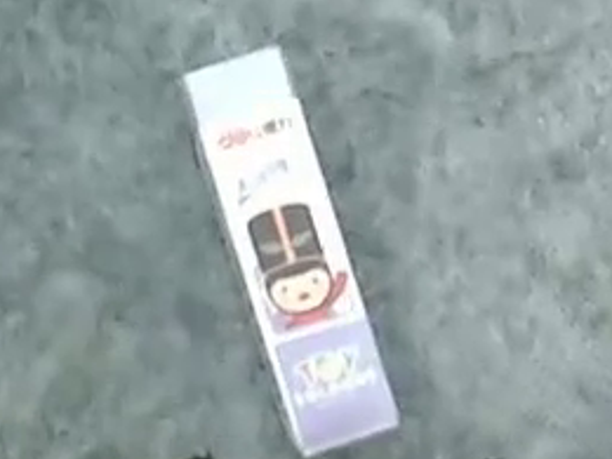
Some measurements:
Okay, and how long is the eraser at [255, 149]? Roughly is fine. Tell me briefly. It's about 6 cm long.
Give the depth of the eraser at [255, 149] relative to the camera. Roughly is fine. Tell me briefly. It's 17 cm away.
